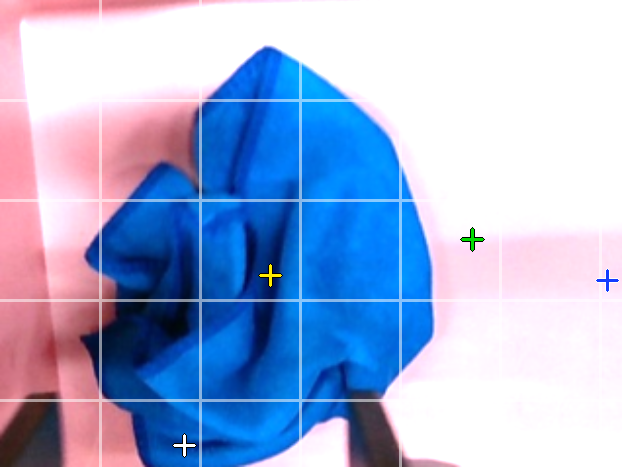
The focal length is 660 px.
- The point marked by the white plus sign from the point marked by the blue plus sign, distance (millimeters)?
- around 191 millimetres
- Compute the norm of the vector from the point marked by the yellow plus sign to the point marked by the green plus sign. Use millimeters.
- around 91 millimetres
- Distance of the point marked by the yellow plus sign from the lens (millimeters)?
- around 255 millimetres
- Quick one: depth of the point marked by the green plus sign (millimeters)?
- around 288 millimetres
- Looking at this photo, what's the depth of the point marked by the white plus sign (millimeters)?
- around 270 millimetres
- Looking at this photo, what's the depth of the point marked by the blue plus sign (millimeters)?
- around 297 millimetres
